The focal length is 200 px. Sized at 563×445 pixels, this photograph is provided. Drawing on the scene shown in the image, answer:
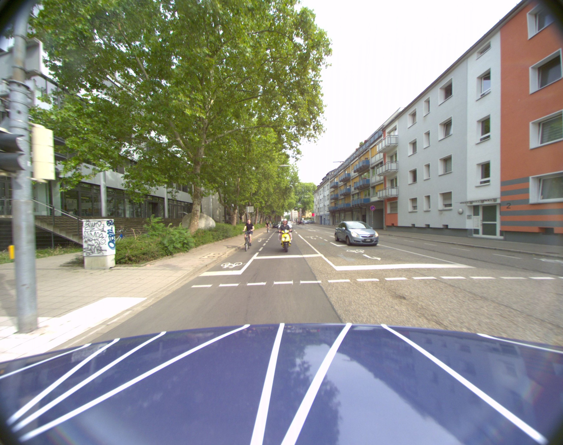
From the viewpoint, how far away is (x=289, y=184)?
1658 inches

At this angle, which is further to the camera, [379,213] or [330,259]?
[379,213]

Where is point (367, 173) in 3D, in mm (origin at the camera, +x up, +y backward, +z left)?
(7635, -29617, -12771)

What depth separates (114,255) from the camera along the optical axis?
6911 mm

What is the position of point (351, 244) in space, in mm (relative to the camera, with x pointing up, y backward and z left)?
(-1127, -11024, -3860)

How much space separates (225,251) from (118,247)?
4.77 m

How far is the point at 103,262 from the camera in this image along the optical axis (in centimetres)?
632

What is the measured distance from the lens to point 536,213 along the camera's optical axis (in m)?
9.75

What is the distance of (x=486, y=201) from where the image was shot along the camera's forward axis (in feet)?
39.8

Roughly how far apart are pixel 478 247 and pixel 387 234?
30.9ft

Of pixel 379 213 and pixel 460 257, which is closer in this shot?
pixel 460 257

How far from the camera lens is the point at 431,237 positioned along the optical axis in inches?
621

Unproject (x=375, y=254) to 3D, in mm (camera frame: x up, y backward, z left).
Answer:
(-1395, -9119, -4289)

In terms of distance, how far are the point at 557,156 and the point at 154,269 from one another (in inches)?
698

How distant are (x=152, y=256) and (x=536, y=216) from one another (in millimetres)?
17721

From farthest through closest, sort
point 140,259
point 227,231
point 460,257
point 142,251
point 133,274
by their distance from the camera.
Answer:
1. point 227,231
2. point 460,257
3. point 142,251
4. point 140,259
5. point 133,274

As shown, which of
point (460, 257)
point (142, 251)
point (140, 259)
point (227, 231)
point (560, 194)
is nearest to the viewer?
point (140, 259)

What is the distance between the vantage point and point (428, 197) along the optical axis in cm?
1738

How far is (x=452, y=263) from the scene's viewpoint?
24.1 feet

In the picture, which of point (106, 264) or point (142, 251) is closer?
point (106, 264)

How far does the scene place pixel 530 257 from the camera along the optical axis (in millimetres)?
8138

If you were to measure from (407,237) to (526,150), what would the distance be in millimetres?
8598

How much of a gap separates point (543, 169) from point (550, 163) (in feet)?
1.04
